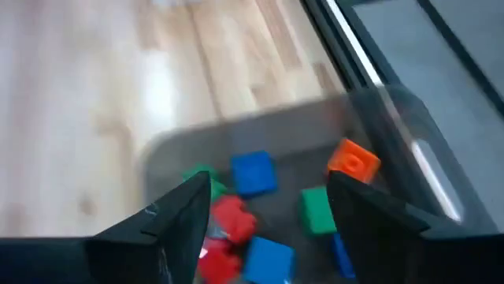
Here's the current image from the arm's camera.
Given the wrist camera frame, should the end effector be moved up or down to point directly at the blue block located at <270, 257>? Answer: It's down.
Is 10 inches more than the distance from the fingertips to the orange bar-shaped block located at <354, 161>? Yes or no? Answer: Yes.
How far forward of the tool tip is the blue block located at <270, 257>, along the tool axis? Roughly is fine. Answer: 2 inches.
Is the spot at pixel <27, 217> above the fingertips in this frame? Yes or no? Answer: No.
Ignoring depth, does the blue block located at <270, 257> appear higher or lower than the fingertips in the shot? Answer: The blue block located at <270, 257> is lower in the shot.
